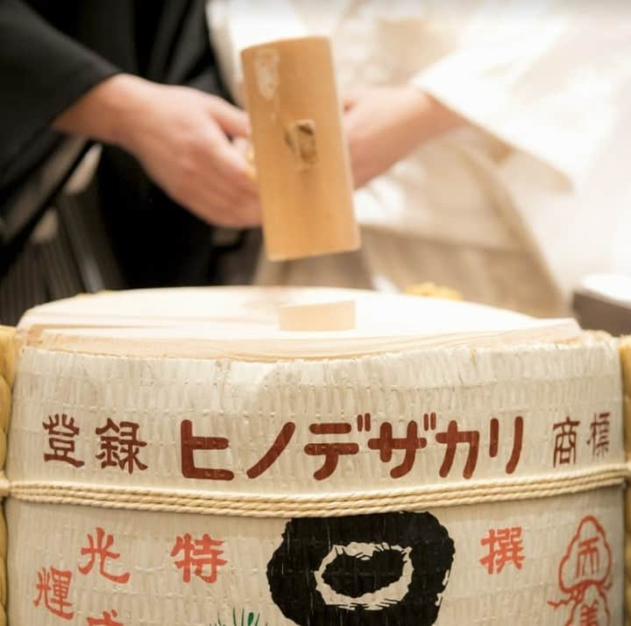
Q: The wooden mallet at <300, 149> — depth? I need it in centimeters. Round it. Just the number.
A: 89
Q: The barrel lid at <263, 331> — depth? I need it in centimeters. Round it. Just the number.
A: 81
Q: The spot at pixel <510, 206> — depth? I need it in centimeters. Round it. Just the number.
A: 121
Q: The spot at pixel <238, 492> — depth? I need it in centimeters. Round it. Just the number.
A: 77
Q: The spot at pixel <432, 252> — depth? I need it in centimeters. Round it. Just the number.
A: 124
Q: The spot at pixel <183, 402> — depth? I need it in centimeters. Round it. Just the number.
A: 77
